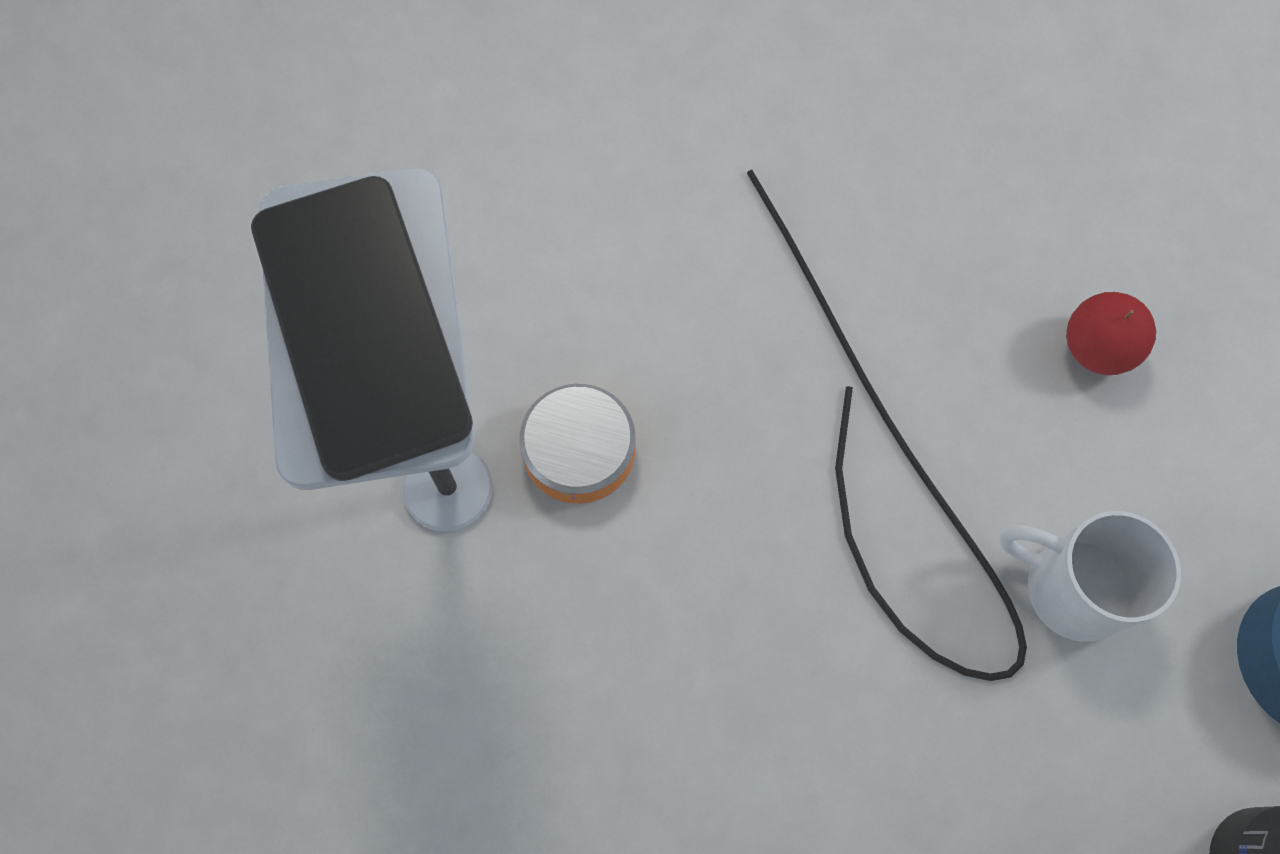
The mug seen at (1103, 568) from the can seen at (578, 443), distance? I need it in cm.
39.3 centimetres
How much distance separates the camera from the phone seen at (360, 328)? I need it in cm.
56.9 centimetres
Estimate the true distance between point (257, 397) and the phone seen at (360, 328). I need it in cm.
35.5 centimetres
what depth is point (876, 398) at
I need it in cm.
88.7 centimetres
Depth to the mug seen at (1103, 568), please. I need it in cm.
84.6 centimetres
